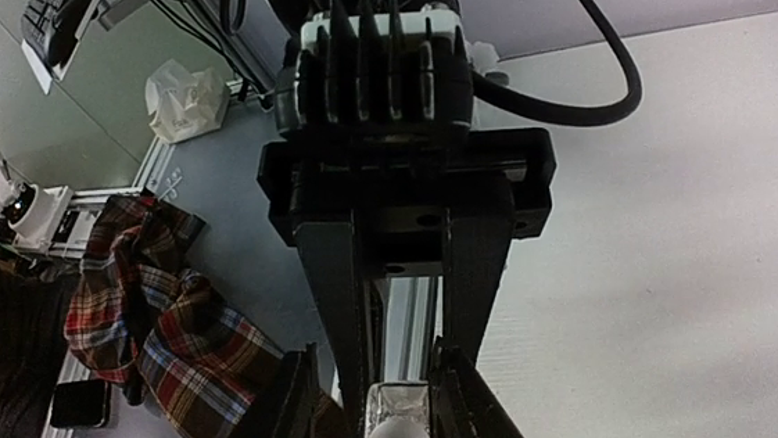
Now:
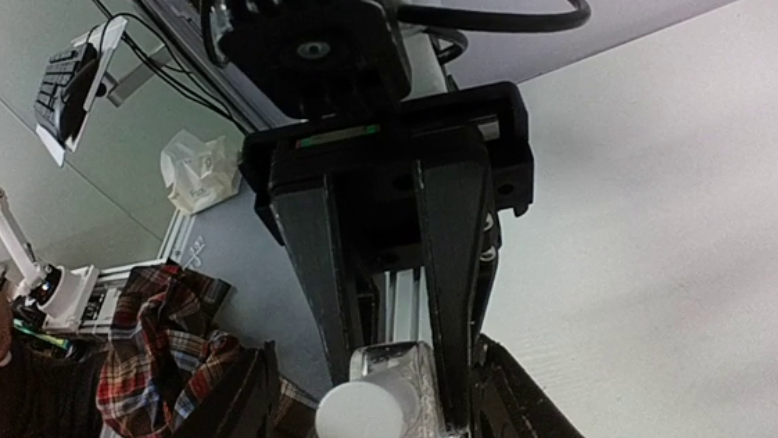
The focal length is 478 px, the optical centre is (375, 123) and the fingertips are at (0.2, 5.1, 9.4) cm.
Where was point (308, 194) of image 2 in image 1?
[333, 227]
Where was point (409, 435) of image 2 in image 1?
out of view
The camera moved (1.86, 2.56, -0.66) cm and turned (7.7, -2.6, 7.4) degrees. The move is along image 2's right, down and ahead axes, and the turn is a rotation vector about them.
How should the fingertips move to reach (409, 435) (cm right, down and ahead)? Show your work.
Same point in image 1: out of view, so can't triangulate
Depth by eye ~ 8.6 cm
Right of the camera ~ 0.7 cm
Down from the camera ~ 6.6 cm
From the fingertips = (right, down, depth) - fingertips = (0.7, 6.6, 8.6) - (0.2, 5.1, 9.4) = (0.5, 1.5, -0.8) cm
Would the fingertips close on that exact spot? yes
